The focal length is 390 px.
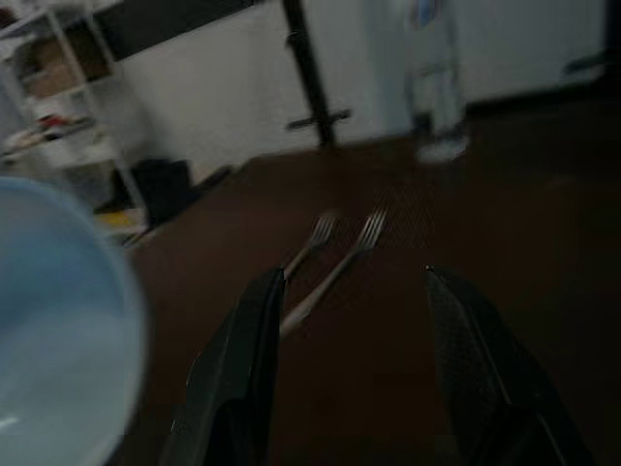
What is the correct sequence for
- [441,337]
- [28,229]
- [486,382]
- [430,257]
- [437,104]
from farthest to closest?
[437,104], [430,257], [28,229], [441,337], [486,382]

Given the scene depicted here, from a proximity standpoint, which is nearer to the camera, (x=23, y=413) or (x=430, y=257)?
(x=23, y=413)

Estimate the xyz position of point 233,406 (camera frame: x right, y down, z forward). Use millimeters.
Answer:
(-13, 29, 65)

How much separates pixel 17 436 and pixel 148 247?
405mm

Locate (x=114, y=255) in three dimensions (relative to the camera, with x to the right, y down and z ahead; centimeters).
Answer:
(-8.4, 1.1, 16.8)

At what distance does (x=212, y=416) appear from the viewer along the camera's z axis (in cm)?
6.3

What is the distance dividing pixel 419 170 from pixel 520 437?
1.507 feet

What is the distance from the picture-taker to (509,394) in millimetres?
66

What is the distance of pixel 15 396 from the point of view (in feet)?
0.605

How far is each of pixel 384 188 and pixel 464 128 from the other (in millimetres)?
129

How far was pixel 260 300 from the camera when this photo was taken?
0.088 meters

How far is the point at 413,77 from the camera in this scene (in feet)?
1.541

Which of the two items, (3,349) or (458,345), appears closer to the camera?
(458,345)

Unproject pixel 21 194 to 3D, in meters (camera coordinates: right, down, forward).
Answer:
(-0.127, -0.016, 0.172)

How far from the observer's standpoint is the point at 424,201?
0.423 m

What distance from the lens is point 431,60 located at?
1.452ft

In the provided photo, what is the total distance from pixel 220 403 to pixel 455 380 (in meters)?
0.050

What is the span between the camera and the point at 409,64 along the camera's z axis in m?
0.463

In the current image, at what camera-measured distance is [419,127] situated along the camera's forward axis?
509 mm

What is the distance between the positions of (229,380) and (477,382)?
4.6 cm

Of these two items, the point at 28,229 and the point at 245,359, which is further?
the point at 28,229

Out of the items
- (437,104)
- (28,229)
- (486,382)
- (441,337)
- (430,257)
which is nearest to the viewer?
(486,382)
